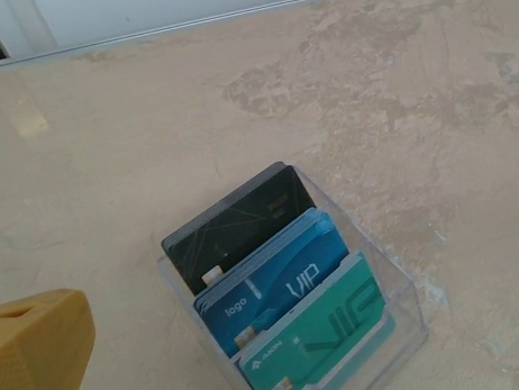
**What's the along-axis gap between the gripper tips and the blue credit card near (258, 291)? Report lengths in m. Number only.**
0.105

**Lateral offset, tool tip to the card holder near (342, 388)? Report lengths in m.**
right: 0.021

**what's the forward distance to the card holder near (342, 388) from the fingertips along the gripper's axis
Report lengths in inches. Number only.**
3.4

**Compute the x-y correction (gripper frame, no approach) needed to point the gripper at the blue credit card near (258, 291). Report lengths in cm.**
left: 2.4, down: 10.1

